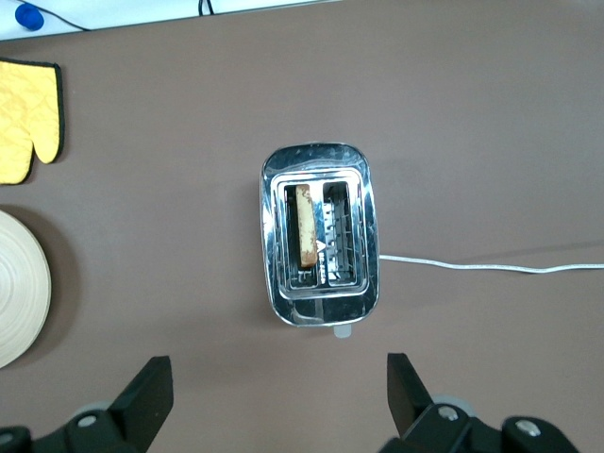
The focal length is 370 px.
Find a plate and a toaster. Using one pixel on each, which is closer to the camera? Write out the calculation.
Plate: at (24, 266), depth ~ 64.1 cm
Toaster: at (317, 211), depth ~ 49.3 cm
Comparison: 49.3 < 64.1
Closer to the camera: toaster
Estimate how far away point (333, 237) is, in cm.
58.7
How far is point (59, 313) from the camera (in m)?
0.67
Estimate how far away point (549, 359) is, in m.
0.67
